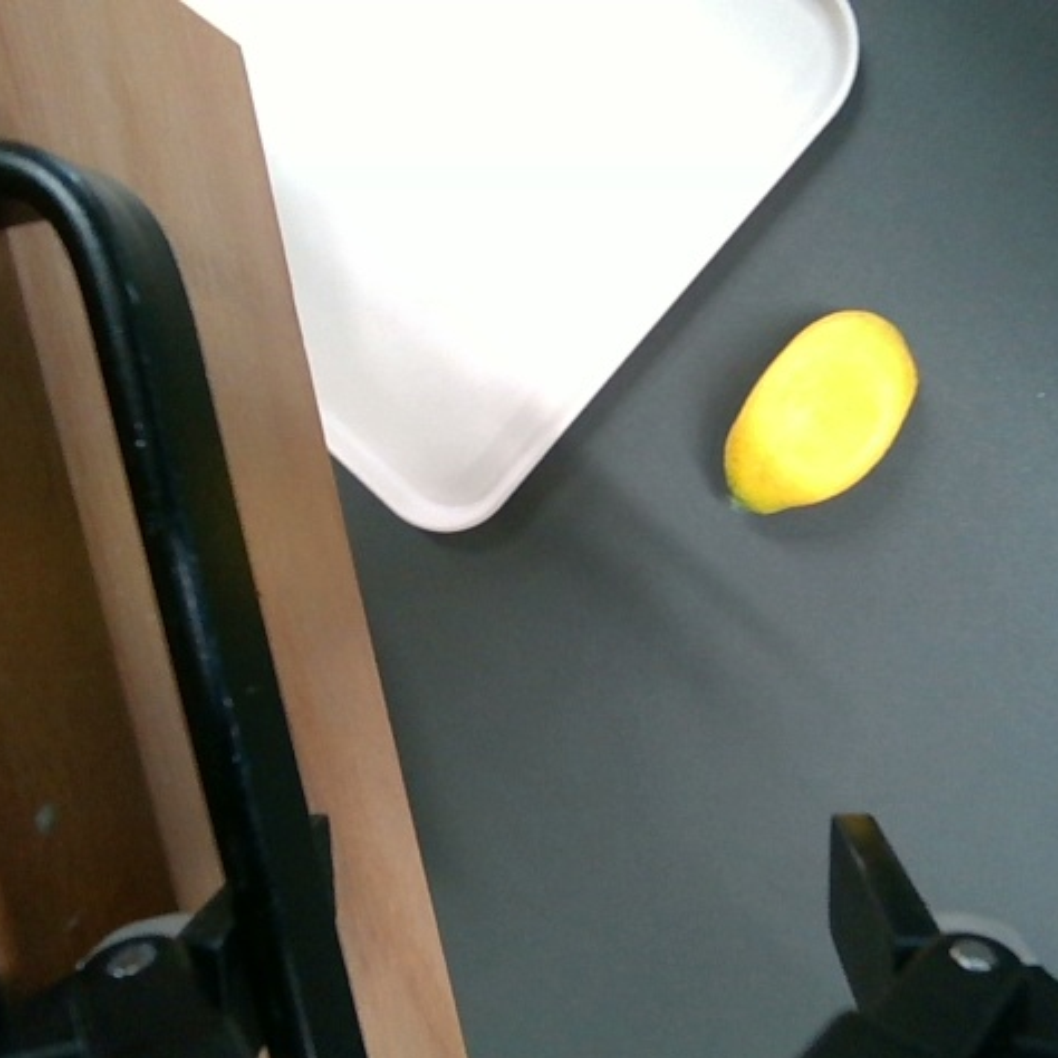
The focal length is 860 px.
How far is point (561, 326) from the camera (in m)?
0.364
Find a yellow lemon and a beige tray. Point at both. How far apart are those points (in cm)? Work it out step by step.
Yellow lemon: pixel (822, 411), depth ≈ 31.5 cm
Beige tray: pixel (550, 202), depth ≈ 35.8 cm
Offset across the image ≈ 14.0 cm
Depth offset = 35.8 − 31.5 = 4.3 cm
Total distance = √(offset across the image² + depth offset²) = √(14.0² + 4.3²) = 14.6 cm
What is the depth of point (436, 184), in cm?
36.4
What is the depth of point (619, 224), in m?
0.355
